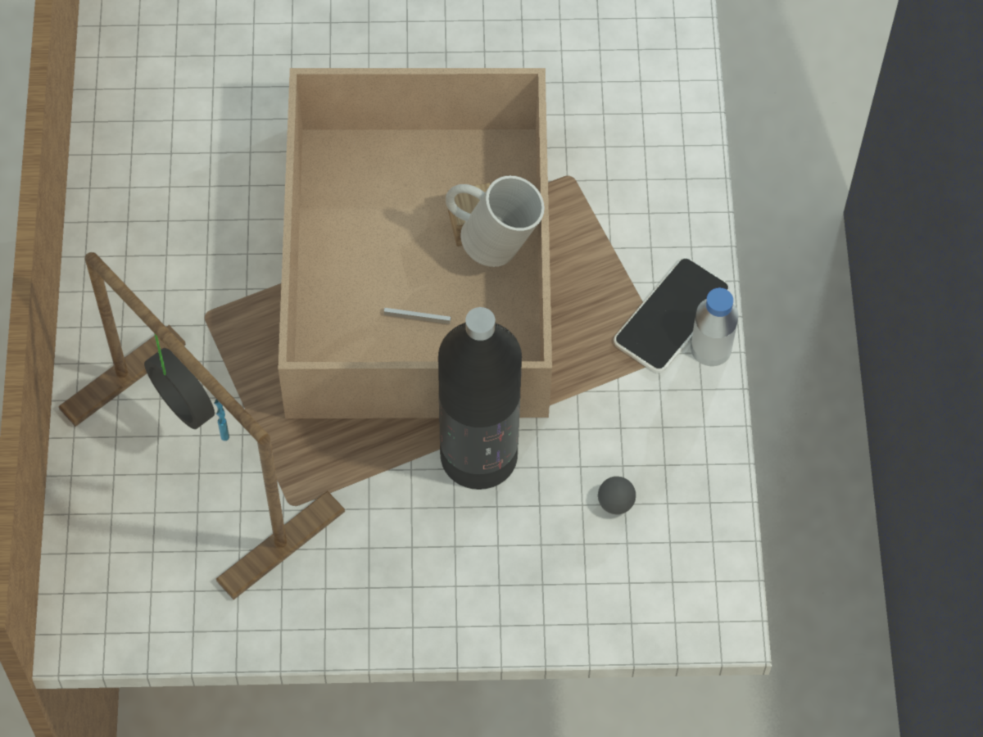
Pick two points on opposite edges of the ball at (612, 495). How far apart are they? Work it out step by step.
Physical size ≈ 4.2 cm
Edges: (598, 495), (636, 495)
Size in pixels = 636 - 598 = 38 px
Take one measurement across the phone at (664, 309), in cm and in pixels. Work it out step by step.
Physical size ≈ 6.7 cm
Edges: (649, 296), (692, 332)
Size in pixels = sqrt((692 - 649)^2 + (332 - 296)^2) = 56 px
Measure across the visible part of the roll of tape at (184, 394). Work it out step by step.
Physical size ≈ 9.1 cm
Edges: (154, 354), (204, 421)
Size in pixels = sqrt((204 - 154)^2 + (421 - 354)^2) = 84 px
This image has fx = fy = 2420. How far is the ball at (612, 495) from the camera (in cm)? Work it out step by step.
Distance from the camera = focal length * physical size / size in pixels = 2420 * 4.2 / 38 = 267.5 cm
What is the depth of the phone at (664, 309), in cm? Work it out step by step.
Distance from the camera = focal length * physical size / size in pixels = 2420 * 6.7 / 56 = 289.5 cm
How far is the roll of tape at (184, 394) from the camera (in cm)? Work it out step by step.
Distance from the camera = focal length * physical size / size in pixels = 2420 * 9.1 / 84 = 262.2 cm
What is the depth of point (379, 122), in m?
2.925
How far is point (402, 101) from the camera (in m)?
2.885
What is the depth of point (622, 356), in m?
2.797
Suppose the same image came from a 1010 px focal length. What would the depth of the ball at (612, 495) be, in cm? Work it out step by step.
Distance from the camera = focal length * physical size / size in pixels = 1010 * 4.2 / 38 = 111.6 cm
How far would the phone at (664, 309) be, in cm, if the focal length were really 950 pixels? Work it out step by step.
Distance from the camera = focal length * physical size / size in pixels = 950 * 6.7 / 56 = 113.7 cm
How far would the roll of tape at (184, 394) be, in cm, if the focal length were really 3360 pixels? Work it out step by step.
Distance from the camera = focal length * physical size / size in pixels = 3360 * 9.1 / 84 = 364.0 cm
